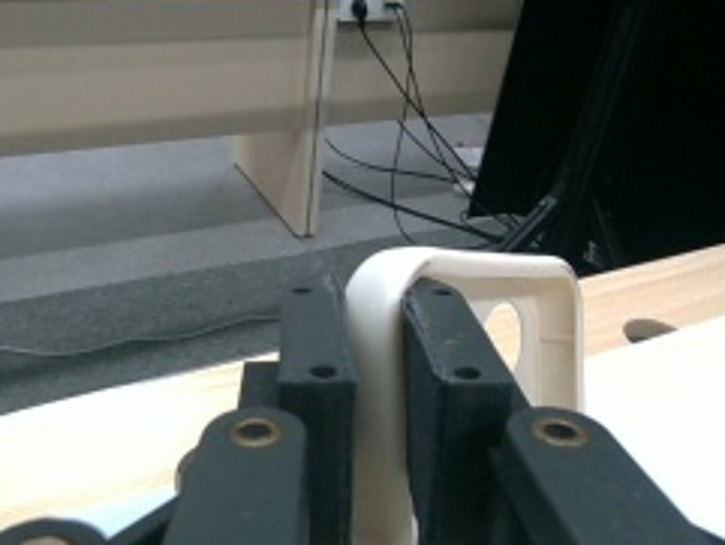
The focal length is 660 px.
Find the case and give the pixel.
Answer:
(515, 296)

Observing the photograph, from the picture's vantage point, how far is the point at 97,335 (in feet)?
4.62

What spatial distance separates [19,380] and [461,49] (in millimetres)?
1326

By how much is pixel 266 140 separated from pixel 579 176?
0.90 metres

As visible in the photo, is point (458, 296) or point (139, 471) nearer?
point (458, 296)

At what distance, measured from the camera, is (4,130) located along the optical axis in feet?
4.43

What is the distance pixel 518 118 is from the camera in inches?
59.34

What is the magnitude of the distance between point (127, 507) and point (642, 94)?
136.1cm

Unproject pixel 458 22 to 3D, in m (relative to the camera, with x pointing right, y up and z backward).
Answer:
(0.241, 0.632, -1.685)

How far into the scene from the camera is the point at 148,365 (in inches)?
53.04

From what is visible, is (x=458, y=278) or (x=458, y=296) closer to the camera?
(x=458, y=296)

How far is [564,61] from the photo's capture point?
1417 millimetres

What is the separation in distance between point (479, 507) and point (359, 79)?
1.65m

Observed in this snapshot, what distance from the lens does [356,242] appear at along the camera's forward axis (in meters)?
1.86

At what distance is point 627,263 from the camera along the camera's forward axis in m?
1.51

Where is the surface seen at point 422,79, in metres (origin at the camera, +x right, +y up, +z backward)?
(0.154, 0.502, -1.730)

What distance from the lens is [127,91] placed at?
1.43 m

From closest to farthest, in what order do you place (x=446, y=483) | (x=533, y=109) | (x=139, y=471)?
(x=446, y=483) < (x=139, y=471) < (x=533, y=109)
